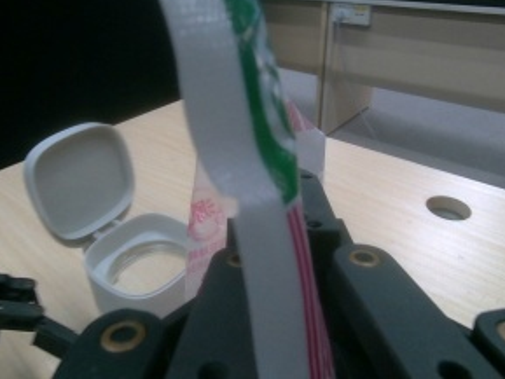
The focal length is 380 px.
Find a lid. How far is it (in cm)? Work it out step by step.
Position in the image: (79, 175)
Edge pixels: (33, 204), (127, 157)
Apparent size = √((127 − 33)² + (204 − 157)²) = 105 px
True size ≈ 7.3 cm
Distance from the camera = focal length × true size ÷ apparent size = 380 × 7.3 ÷ 105 = 26.4 cm
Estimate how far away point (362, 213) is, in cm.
45.4
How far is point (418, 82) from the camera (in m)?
1.715
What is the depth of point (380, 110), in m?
2.462
